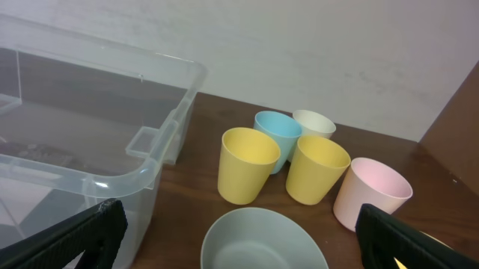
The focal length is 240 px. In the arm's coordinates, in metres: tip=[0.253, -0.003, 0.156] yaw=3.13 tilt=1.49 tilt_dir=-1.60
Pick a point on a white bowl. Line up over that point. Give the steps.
White bowl: pixel (255, 239)
Where the gripper would land: below the picture
Error right in the picture: about 0.050 m
Error up in the picture: about 0.117 m
Picture right, in the arm's axes = (cos(yaw), sin(yaw)) = (cos(3.13), sin(3.13)) = (-1.000, 0.012)
Picture up, in the arm's axes = (-sin(yaw), cos(yaw)) = (-0.012, -1.000)
Move = error right * picture right + error up * picture up = 0.050 * (-1.000, 0.012) + 0.117 * (-0.012, -1.000) = (-0.051, -0.116) m
New position = tip + move = (0.253, -0.003) + (-0.051, -0.116) = (0.202, -0.119) m
Length of the move = sqrt((-0.051)^2 + (-0.116)^2) = 0.127 m
Lined up to begin with (within 0.02 m)? 0.127 >= 0.02, so no
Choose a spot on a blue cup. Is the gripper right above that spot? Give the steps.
Blue cup: pixel (278, 125)
Where the gripper would land: below the picture
Error right in the picture: about 0.086 m
Error up in the picture: about 0.293 m
Picture right, in the arm's axes = (cos(yaw), sin(yaw)) = (cos(3.13), sin(3.13)) = (-1.000, 0.012)
Picture up, in the arm's axes = (-sin(yaw), cos(yaw)) = (-0.012, -1.000)
Move = error right * picture right + error up * picture up = 0.086 * (-1.000, 0.012) + 0.293 * (-0.012, -1.000) = (-0.090, -0.292) m
New position = tip + move = (0.253, -0.003) + (-0.090, -0.292) = (0.163, -0.295) m
Length of the move = sqrt((-0.090)^2 + (-0.292)^2) = 0.306 m
Lined up (within 0.02 m)? 0.306 >= 0.02, so no
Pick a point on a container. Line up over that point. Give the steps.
Container: pixel (97, 94)
Where the gripper would land: below the picture
Error right in the picture: about -0.200 m
Error up in the picture: about 0.279 m
Picture right, in the arm's axes = (cos(yaw), sin(yaw)) = (cos(3.13), sin(3.13)) = (-1.000, 0.012)
Picture up, in the arm's axes = (-sin(yaw), cos(yaw)) = (-0.012, -1.000)
Move = error right * picture right + error up * picture up = -0.200 * (-1.000, 0.012) + 0.279 * (-0.012, -1.000) = (0.197, -0.281) m
New position = tip + move = (0.253, -0.003) + (0.197, -0.281) = (0.450, -0.284) m
Length of the move = sqrt(0.197^2 + (-0.281)^2) = 0.343 m
Lined up to begin with (within 0.02 m)? 0.343 >= 0.02, so no
